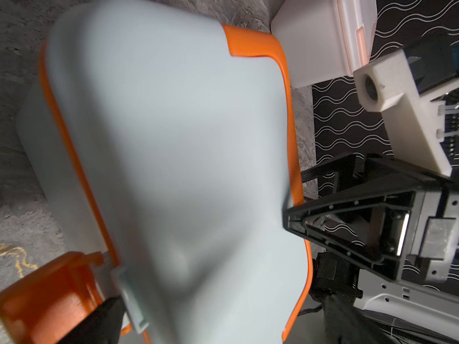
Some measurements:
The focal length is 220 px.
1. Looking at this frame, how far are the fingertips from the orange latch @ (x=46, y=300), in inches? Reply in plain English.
The straight-line distance between the gripper tips and the orange latch @ (x=46, y=300) is 2.8 inches.
